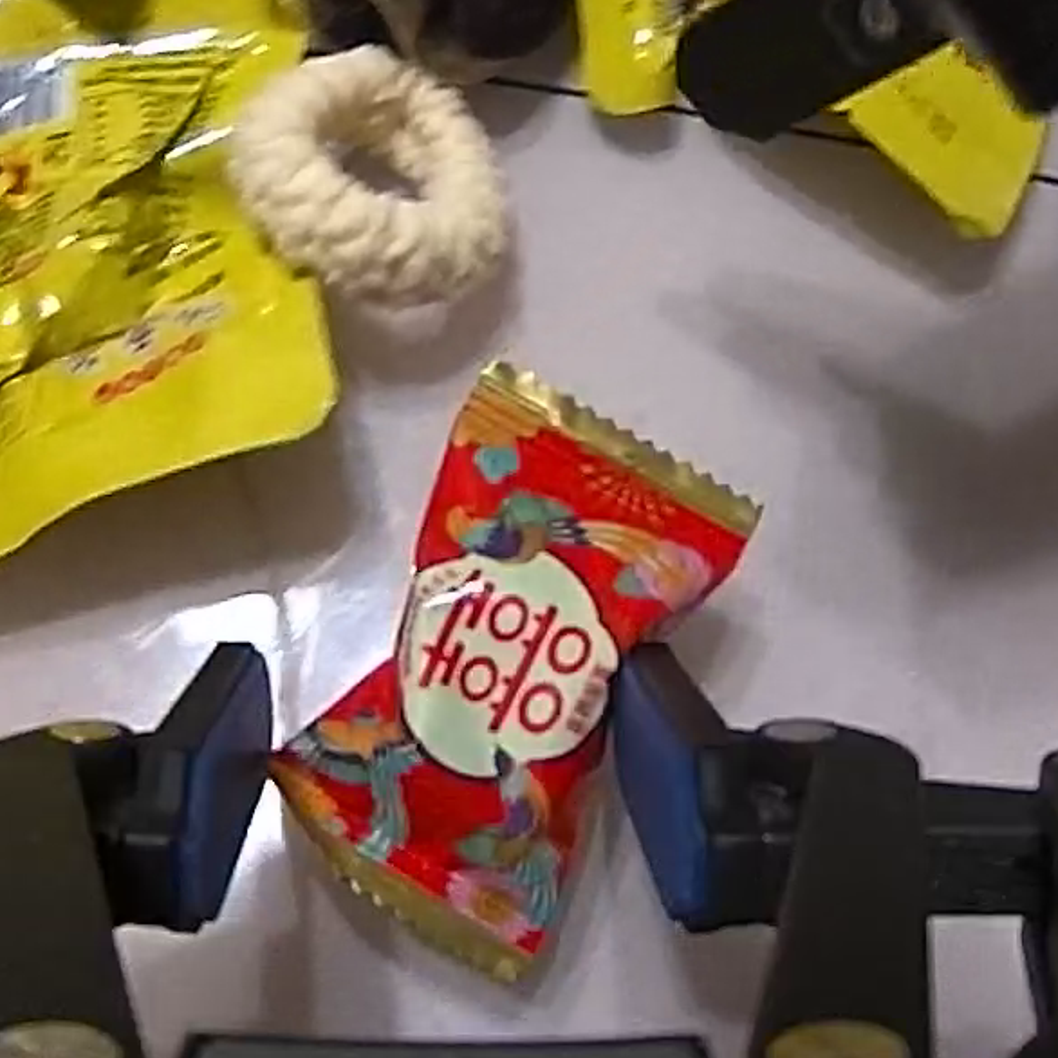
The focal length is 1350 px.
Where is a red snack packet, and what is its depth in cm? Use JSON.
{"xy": [437, 782], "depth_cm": 14.7}
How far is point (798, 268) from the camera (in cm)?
22.6
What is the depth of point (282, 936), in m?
0.178
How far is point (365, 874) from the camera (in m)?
0.149
